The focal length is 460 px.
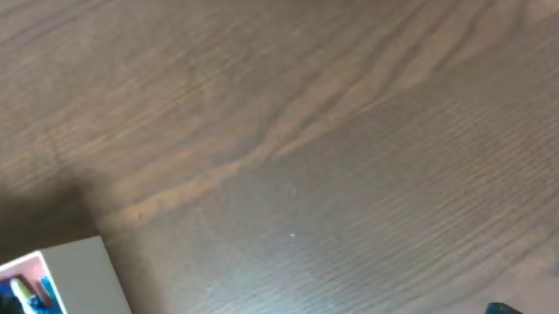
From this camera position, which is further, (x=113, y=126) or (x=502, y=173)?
(x=113, y=126)

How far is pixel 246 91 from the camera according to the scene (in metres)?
0.383

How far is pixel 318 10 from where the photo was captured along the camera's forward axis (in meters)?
0.383

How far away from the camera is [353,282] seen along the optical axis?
1.199 feet

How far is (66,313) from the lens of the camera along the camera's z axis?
0.967 ft

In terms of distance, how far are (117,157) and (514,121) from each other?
32.5 cm

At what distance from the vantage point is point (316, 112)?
1.238ft

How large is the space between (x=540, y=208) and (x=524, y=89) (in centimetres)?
9.3

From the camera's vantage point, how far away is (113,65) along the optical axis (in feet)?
1.292

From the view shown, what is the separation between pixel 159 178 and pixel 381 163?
0.605 ft

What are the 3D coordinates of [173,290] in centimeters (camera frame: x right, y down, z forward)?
(-9.0, 11.3, 37.6)

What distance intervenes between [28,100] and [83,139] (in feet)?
0.213

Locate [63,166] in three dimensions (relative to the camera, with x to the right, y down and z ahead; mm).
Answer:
(-191, 8, 391)

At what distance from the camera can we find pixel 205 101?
38.5 centimetres

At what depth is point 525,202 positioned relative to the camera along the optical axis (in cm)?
36.0

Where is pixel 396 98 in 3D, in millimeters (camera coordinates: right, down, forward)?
(93, -46, 373)

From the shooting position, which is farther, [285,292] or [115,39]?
[115,39]

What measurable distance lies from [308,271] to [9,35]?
0.341 m

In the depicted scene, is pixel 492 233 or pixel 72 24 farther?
pixel 72 24

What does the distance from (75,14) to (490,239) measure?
39.8cm

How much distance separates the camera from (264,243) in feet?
1.223
